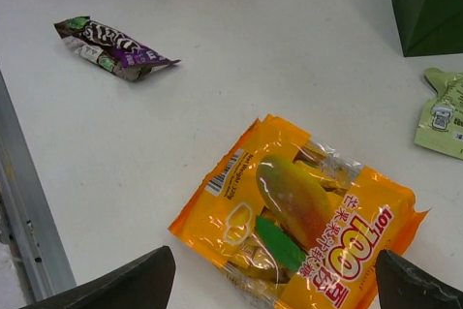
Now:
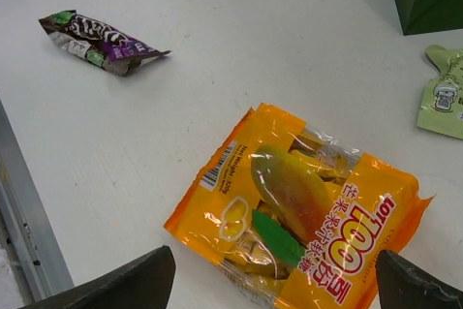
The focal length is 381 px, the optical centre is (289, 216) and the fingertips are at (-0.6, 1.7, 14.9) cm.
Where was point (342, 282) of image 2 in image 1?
[340, 288]
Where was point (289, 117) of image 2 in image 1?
[294, 129]
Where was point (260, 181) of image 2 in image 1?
[264, 189]
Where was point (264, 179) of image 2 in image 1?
[268, 187]
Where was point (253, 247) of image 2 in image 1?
[255, 252]
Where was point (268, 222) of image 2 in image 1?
[271, 228]
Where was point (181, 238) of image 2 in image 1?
[185, 241]
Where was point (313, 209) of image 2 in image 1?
[315, 217]
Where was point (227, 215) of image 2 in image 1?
[231, 220]
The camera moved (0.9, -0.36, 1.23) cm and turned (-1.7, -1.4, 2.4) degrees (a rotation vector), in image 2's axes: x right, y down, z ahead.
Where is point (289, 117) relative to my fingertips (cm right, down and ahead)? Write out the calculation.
Same point in image 1: (294, 129)
Lens distortion: small, but the point shifts too little to triangulate reliably
Depth by eye ≈ 29.3 cm
Right of the camera = (x - centre x) * depth / focal length = (289 - 289) * 29.3 / 381 = 0.0 cm
Down from the camera = (y - centre y) * depth / focal length = (117 - 216) * 29.3 / 381 = -7.6 cm
From the fingertips = (right, down, depth) - fingertips = (0.0, -7.6, 29.3) - (-0.6, 1.7, 14.9) = (0.6, -9.3, 14.4) cm
Between the fingers? no
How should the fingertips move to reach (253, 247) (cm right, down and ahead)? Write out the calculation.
Same point in image 1: (255, 252)
Lens distortion: small
With the camera's turn undone = (255, 252) rotated by (1.7, 1.4, -2.4) degrees = (266, 242)
Shift in x = 266 - 253 = 13 px
Pixels from centre = 266 - 289 = -23 px
Depth = (focal length * move right - pixels from centre * move ahead) / shift = (381 * 0.9 - (-23) * 1.23) / 13 = (342.9 - (-28.29)) / 13 = 371.19 / 13 = 28.6 cm
Right of the camera = (x - centre x) * depth / focal length = (253 - 289) * 28.6 / 381 = -2.7 cm
Down from the camera = (y - centre y) * depth / focal length = (247 - 216) * 28.6 / 381 = 2.3 cm
From the fingertips = (right, down, depth) - fingertips = (-2.7, 2.3, 28.6) - (-0.6, 1.7, 14.9) = (-2.1, 0.6, 13.7) cm
Between the fingers? no
